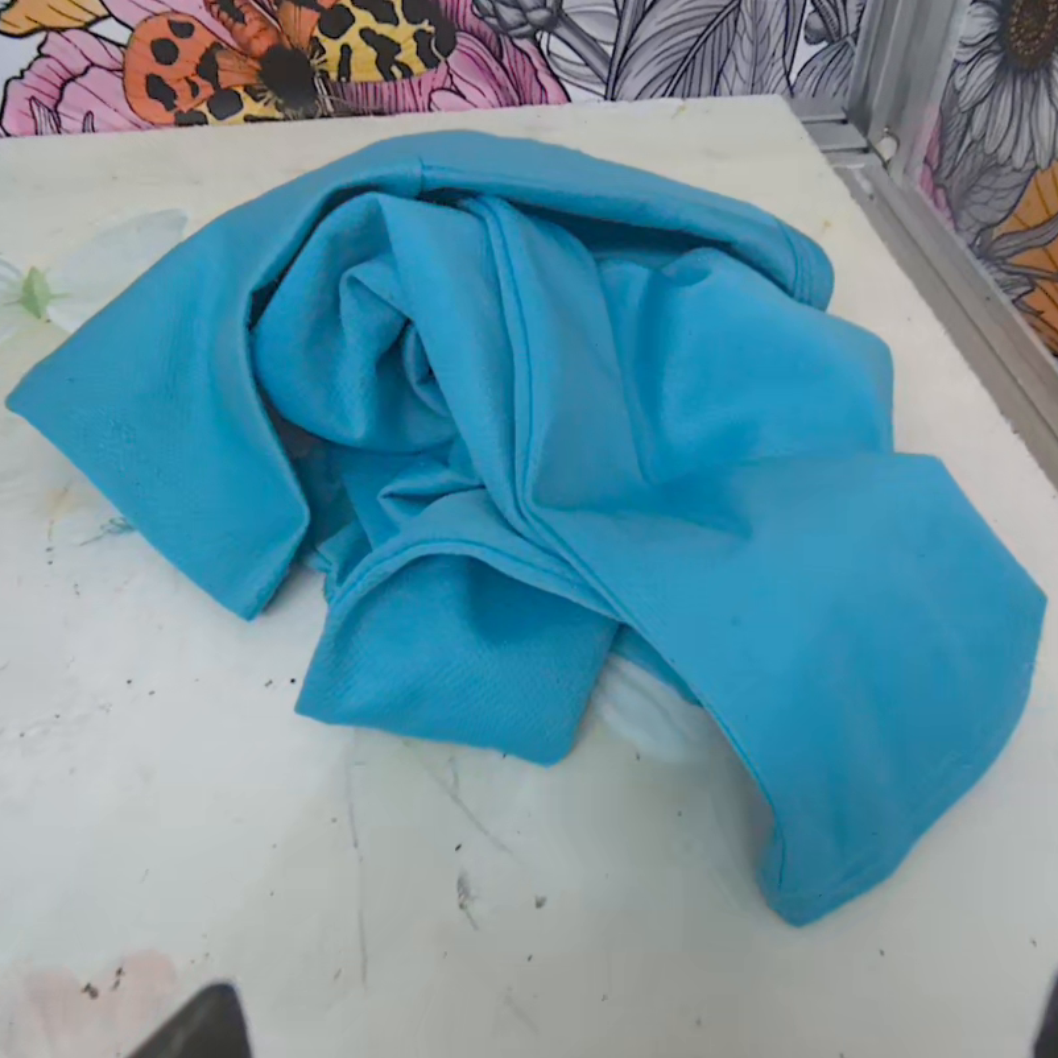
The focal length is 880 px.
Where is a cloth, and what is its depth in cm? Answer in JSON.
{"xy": [538, 453], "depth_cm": 19.5}
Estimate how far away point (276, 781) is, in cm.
21.6
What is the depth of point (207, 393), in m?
0.23
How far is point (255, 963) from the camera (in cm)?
19.0
